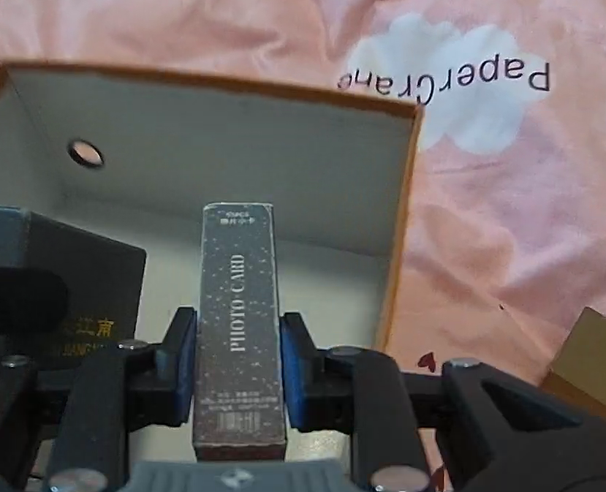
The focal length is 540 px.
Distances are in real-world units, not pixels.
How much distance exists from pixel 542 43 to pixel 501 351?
0.690 feet

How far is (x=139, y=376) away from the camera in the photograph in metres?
0.094

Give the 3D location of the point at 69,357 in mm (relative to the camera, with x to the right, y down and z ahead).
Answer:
(-72, 36, 158)

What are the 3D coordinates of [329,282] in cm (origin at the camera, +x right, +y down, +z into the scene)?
(1.4, 2.0, 29.9)

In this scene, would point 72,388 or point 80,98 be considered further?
point 80,98

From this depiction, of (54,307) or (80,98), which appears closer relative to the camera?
(54,307)

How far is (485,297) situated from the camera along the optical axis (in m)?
0.304

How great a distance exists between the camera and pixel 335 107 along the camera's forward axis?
22.5 centimetres

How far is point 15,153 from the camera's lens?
27.3 cm

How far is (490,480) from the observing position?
5.8cm

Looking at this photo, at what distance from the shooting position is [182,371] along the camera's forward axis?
0.320ft

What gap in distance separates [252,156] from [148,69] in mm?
65

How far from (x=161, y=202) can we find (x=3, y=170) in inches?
3.72

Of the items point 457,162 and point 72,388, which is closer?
point 72,388

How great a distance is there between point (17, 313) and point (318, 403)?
8.4 cm

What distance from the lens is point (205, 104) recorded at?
241 mm

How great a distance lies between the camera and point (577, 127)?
310mm

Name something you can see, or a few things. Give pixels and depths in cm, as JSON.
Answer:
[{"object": "brown cardboard box", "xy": [600, 368], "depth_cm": 24.0}]
